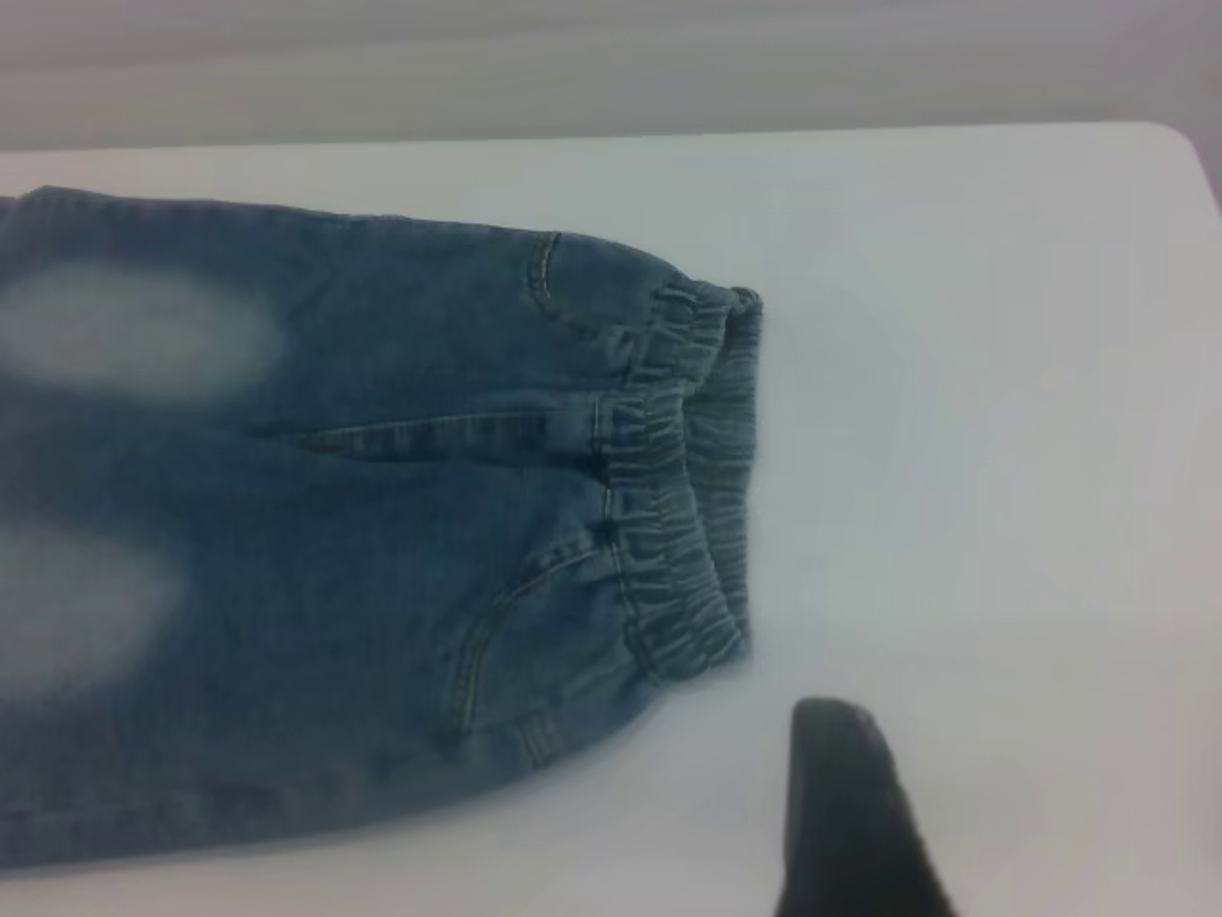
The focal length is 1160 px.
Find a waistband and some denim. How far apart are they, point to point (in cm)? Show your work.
Waistband: pixel (676, 440), depth ~ 52.3 cm
Denim: pixel (375, 495), depth ~ 52.3 cm
Offset in the image plane ~ 13.8 cm
Depth offset = 52.3 - 52.3 = 0.0 cm
Straight-line distance = sqrt(offset in the image plane**2 + depth offset**2) = sqrt(13.8**2 + 0.0**2) = 13.8 cm
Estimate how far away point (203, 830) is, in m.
0.43
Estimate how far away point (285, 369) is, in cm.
58.3
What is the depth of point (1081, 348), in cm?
54.0
